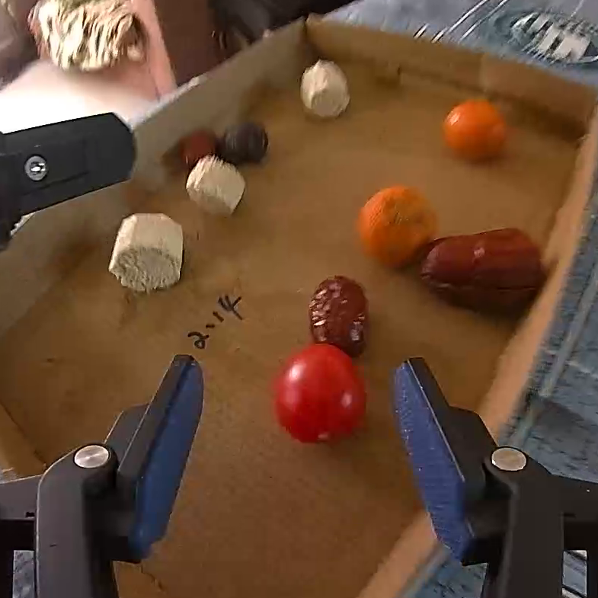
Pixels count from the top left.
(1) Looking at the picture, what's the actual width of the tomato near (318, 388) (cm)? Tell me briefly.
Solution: The tomato near (318, 388) has a width of 2.7 cm.
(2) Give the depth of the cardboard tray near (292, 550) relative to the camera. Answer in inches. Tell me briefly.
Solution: The depth of the cardboard tray near (292, 550) is 4.9 in.
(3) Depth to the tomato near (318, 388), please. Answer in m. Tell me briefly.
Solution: Seen from the camera, the tomato near (318, 388) lies at a depth of 0.134 m.
